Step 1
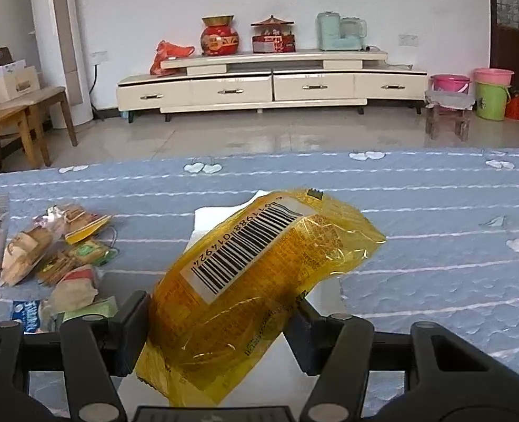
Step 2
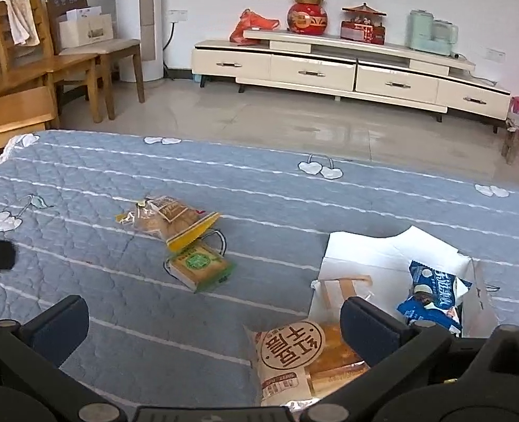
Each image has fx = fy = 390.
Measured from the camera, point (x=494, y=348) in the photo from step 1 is 0.28 m away.
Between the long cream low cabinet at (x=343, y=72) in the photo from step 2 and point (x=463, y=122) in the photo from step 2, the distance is 0.95 m.
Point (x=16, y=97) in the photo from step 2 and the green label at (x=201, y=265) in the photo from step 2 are 1.15 m apart.
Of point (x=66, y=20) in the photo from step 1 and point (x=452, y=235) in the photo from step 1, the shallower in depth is point (x=452, y=235) in the photo from step 1.
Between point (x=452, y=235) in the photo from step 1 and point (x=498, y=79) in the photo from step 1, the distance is 2.53 m.
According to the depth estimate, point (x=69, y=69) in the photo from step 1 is 2.52 m from the camera.
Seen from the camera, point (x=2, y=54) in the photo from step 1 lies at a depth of 2.02 m.
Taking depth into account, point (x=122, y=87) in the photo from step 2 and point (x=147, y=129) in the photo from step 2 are 0.80 m apart.
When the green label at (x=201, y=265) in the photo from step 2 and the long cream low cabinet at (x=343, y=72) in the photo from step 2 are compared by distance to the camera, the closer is the green label.
